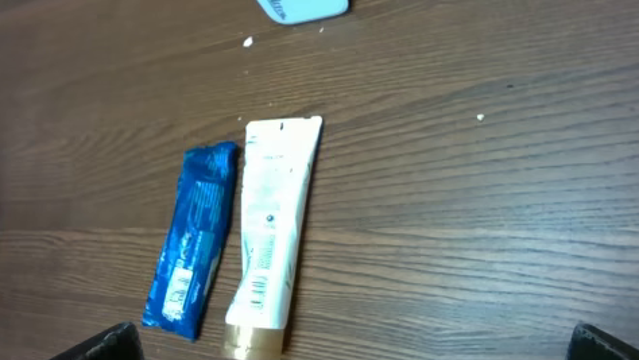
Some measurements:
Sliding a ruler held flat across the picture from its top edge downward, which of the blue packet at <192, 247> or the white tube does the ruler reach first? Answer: the white tube
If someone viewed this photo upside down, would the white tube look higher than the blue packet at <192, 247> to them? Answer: no
